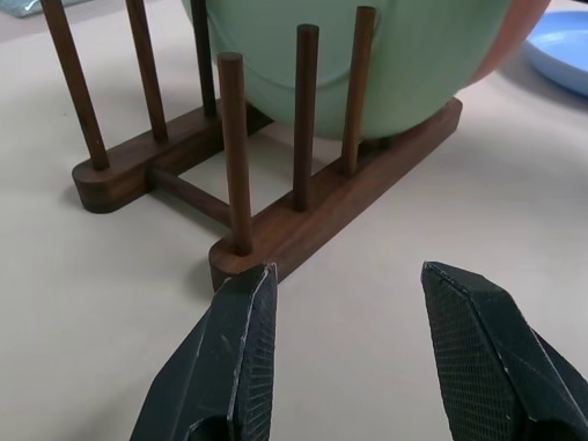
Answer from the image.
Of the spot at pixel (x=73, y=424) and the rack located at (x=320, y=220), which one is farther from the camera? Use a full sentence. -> Looking at the rack located at (x=320, y=220) and the spot at pixel (x=73, y=424), the one further back is the rack located at (x=320, y=220).
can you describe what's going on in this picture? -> a dark wooden rack with upright pegs sits on a pale surface, with a rounded light green item resting in it. there's something blue over at the right edge, and two dark gripper fingers poke in from the bottom.
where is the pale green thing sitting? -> it's resting in the dark wooden rack, among the pegs.
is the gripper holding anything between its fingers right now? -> no, the space between the fingers is empty.
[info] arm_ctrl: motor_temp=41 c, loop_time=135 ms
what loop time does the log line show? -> 135 ms
